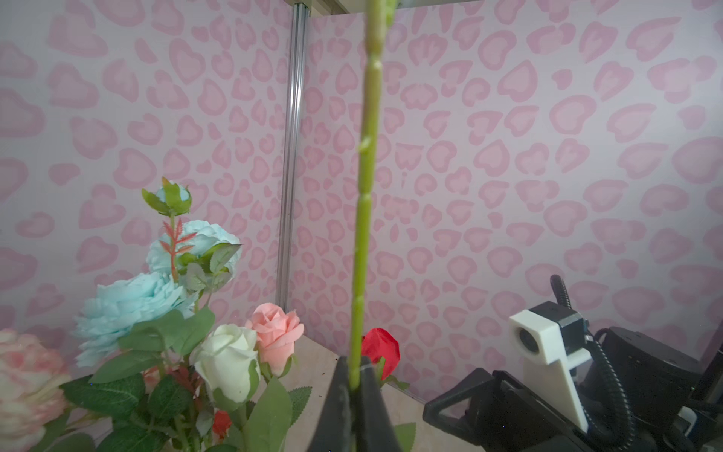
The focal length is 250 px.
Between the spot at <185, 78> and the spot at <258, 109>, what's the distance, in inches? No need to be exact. 7 in.
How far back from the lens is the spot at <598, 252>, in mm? 520 mm.
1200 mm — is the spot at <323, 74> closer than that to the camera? Yes.
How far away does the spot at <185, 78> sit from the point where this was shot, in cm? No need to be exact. 54 cm.
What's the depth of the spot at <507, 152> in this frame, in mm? 571 mm.
